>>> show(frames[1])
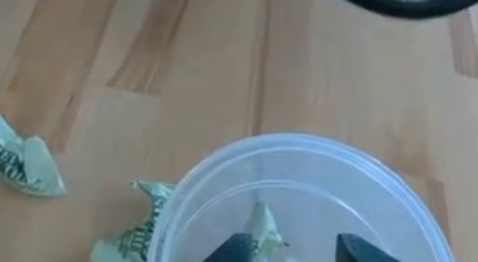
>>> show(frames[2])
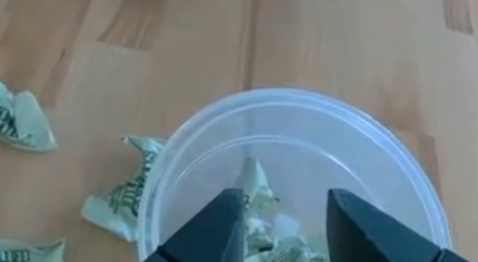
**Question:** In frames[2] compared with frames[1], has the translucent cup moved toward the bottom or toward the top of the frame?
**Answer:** Toward the top.

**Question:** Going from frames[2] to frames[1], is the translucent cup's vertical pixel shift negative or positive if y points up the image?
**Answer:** Negative.

